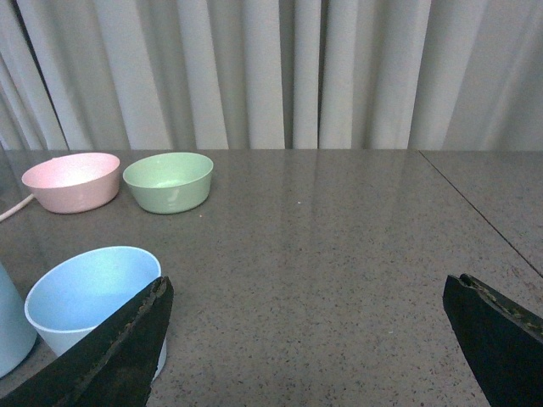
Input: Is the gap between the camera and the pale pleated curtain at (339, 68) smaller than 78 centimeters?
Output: Yes.
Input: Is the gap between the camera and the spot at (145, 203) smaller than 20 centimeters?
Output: No.
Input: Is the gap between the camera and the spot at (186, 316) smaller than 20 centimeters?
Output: No.
